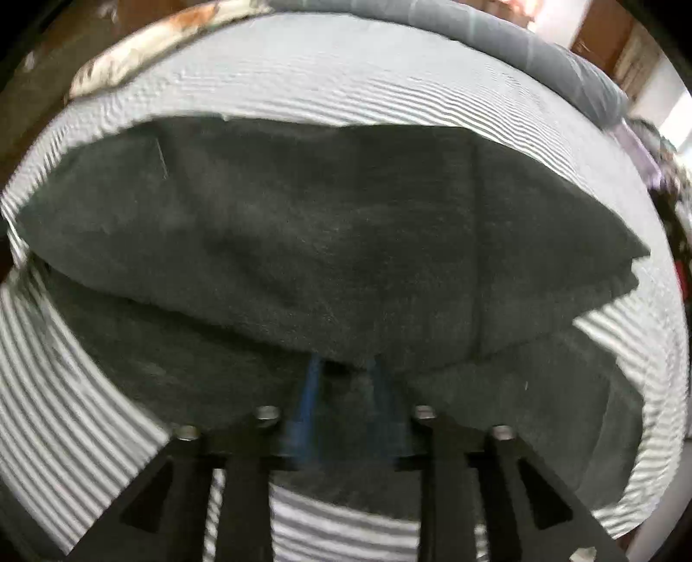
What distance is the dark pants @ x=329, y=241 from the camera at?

16.8 centimeters.

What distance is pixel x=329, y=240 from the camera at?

16.8 centimeters.

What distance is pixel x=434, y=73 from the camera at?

30.6 centimeters.

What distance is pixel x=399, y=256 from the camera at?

17.4 centimeters.

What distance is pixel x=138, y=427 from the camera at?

12.8 centimeters.

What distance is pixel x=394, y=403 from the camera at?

8.6 centimeters.

